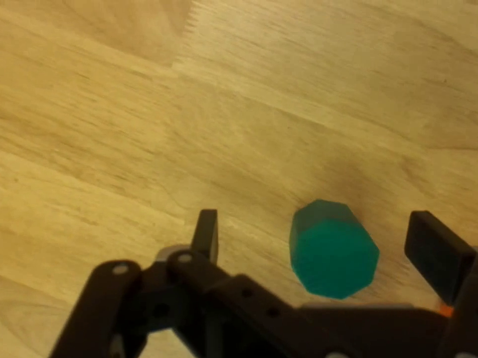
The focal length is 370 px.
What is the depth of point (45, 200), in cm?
21.5
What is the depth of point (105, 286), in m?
0.100
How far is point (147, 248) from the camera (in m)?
0.213
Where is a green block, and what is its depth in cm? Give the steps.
Pixel: (332, 245)
Edge pixels: (295, 273), (363, 227)
Size in the image = √((363 − 295)² + (273 − 227)²) = 82 px
True size ≈ 3.7 cm
Distance from the camera = focal length × true size ÷ size in the image = 370 × 3.7 ÷ 82 = 16.7 cm
